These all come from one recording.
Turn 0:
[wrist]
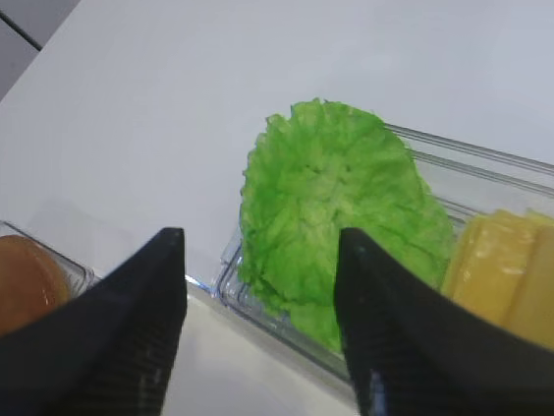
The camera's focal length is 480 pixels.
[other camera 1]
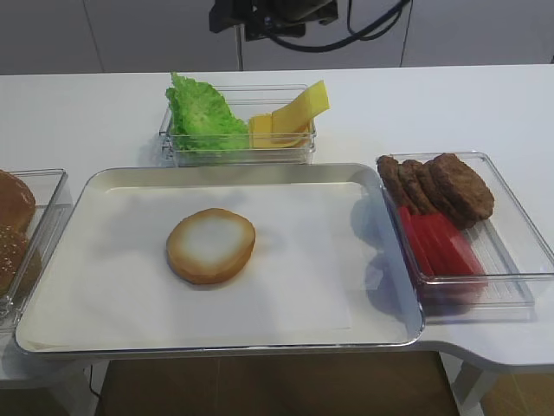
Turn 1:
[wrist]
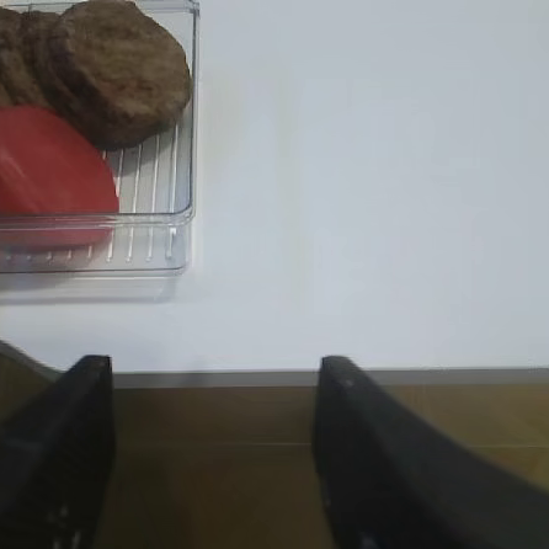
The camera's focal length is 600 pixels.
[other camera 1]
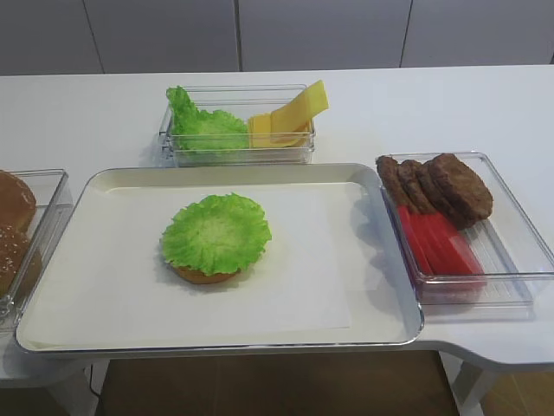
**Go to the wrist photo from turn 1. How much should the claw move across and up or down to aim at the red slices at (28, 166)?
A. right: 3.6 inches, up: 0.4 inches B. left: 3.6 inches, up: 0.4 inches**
B. left: 3.6 inches, up: 0.4 inches

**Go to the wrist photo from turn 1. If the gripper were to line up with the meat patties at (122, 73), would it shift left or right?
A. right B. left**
B. left

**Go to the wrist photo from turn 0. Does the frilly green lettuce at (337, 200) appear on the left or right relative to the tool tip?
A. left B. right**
B. right

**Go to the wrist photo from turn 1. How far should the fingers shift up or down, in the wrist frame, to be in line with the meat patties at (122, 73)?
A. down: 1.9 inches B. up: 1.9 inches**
B. up: 1.9 inches

